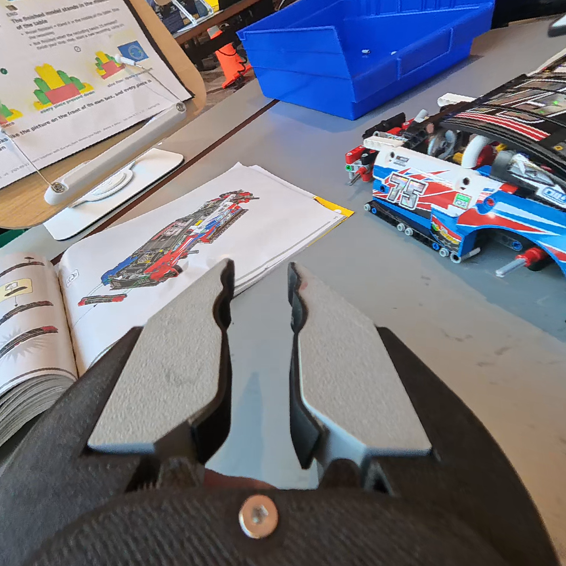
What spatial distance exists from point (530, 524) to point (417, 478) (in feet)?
0.057

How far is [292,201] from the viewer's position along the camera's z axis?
0.324 meters

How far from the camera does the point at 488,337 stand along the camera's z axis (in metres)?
0.180

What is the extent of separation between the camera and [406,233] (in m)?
0.244

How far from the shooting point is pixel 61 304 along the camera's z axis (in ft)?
0.886

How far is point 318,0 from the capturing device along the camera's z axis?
0.569 m

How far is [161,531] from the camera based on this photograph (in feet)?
0.149

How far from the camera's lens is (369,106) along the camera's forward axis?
41.2 centimetres

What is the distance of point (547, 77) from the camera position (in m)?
0.212

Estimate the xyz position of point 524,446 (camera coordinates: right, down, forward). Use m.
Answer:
(0.103, 0.071, 0.143)

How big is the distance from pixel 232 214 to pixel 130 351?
251mm

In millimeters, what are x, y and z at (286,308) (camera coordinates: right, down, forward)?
(1, 20, 232)

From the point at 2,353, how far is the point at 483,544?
27.4 centimetres

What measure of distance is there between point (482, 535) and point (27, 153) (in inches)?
17.90

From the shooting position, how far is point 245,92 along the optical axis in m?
0.659

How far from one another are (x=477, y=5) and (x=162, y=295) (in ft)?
1.663

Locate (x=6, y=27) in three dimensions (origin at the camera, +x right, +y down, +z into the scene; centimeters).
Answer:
(-30.2, -27.6, 33.6)
